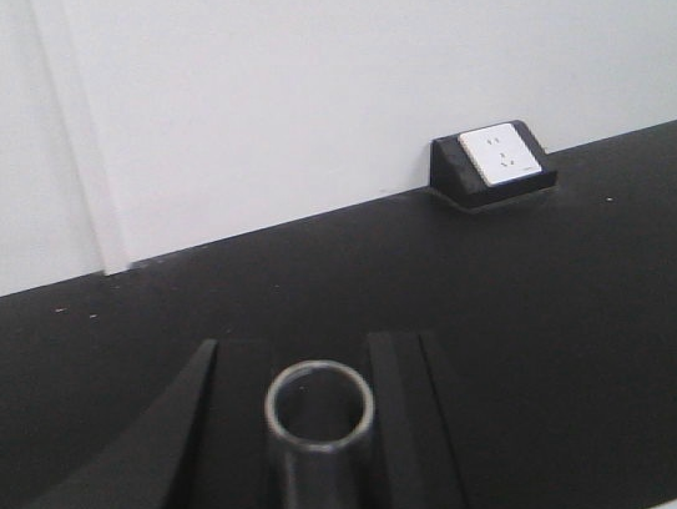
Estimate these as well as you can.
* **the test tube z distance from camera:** 93 mm
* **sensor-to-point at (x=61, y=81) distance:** 588 mm
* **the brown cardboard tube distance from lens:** brown cardboard tube not found
